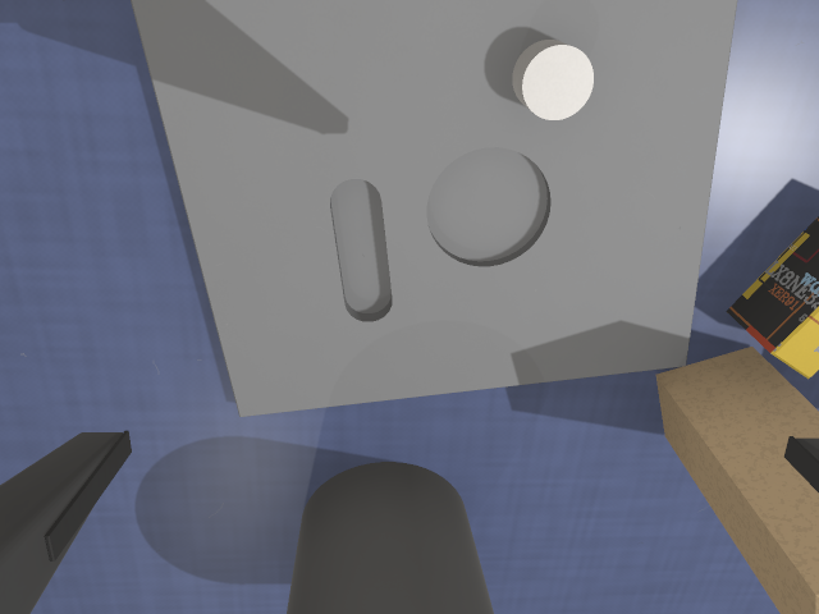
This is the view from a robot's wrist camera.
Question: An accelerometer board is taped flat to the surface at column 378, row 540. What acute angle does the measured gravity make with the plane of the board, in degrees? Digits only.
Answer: 3

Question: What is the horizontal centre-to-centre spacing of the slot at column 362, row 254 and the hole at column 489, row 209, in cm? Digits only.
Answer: 4.3

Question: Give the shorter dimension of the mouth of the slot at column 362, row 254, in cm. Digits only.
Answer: 1.6

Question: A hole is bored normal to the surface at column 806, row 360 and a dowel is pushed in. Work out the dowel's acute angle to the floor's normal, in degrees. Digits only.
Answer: 0

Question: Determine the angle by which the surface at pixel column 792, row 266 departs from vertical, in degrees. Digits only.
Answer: 0

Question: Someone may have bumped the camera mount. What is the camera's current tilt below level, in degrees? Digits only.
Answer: 62

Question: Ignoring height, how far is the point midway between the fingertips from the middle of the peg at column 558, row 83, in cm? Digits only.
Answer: 5.7

